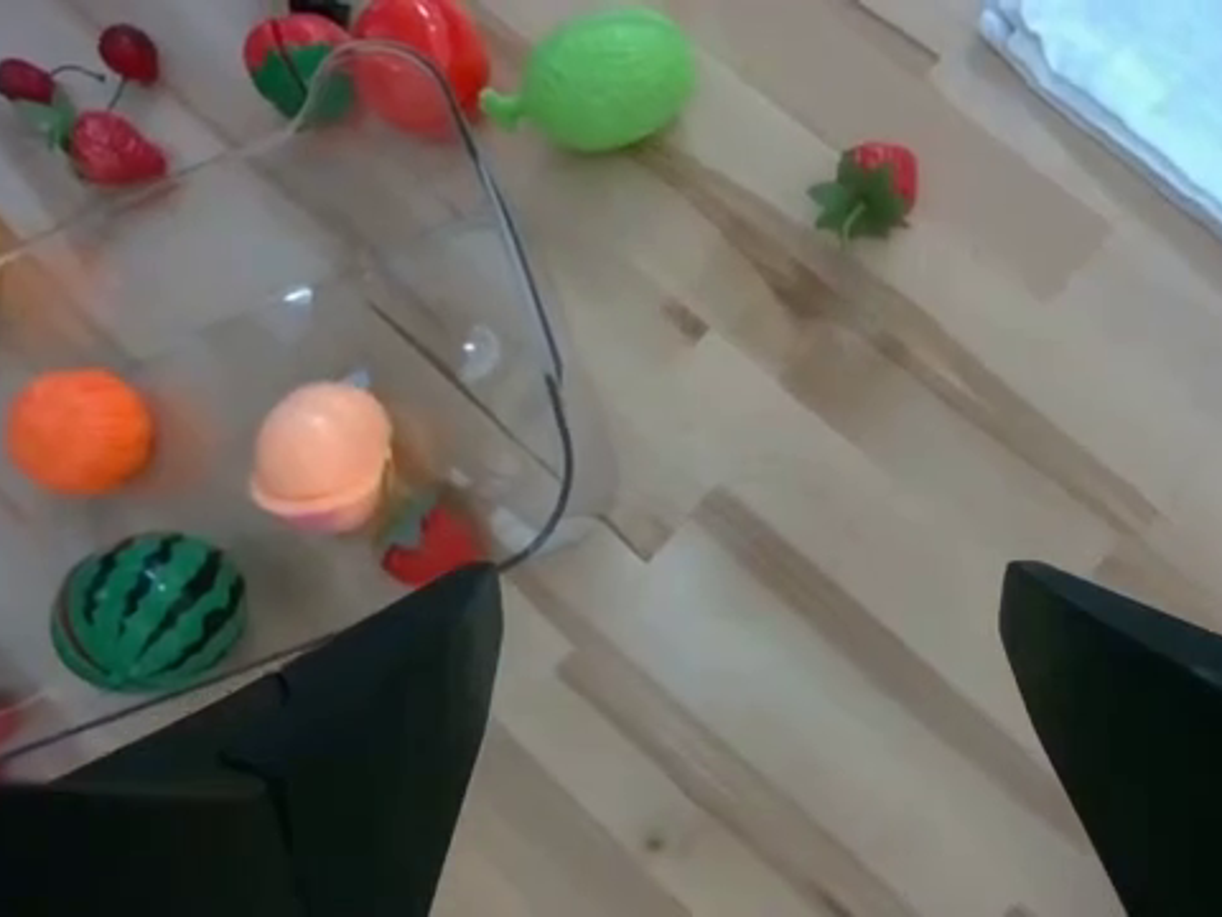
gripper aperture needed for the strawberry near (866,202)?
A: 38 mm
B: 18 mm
A
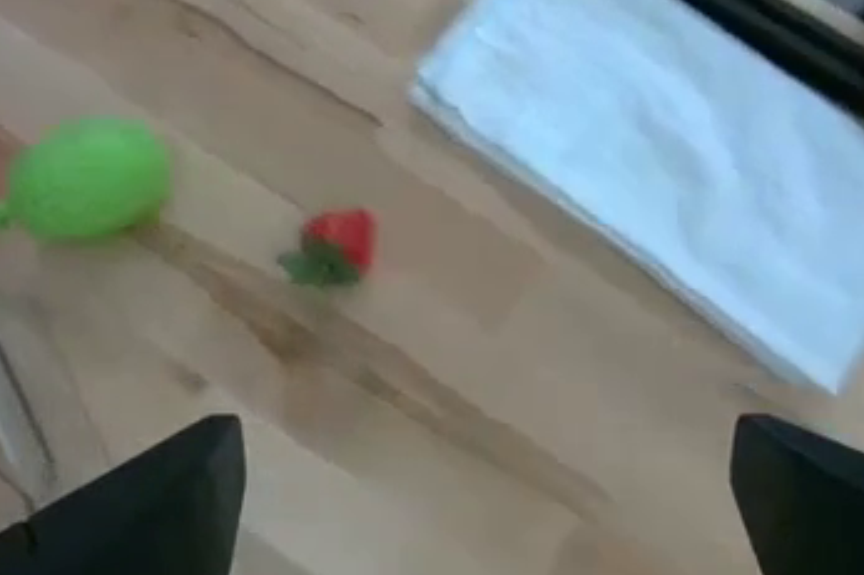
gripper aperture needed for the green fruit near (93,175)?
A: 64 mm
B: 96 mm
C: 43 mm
A
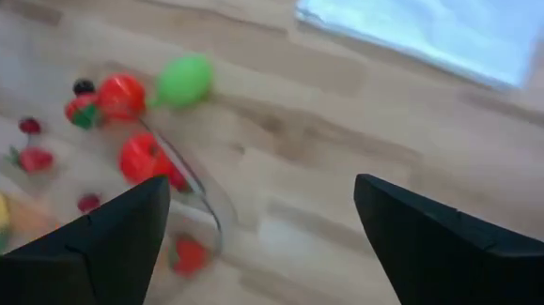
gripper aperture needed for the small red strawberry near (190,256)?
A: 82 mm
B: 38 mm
B
